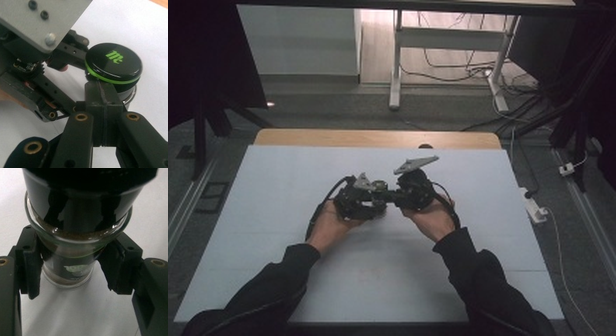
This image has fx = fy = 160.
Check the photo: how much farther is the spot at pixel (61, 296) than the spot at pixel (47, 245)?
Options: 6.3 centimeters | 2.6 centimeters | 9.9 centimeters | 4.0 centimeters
6.3 centimeters
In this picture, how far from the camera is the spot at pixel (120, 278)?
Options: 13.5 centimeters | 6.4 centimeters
6.4 centimeters
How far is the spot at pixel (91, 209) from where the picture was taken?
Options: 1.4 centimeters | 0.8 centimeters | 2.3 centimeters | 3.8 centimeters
3.8 centimeters
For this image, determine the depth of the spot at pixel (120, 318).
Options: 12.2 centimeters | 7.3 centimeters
12.2 centimeters
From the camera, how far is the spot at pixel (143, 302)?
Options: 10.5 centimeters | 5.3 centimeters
5.3 centimeters
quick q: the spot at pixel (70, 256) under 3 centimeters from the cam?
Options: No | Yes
No
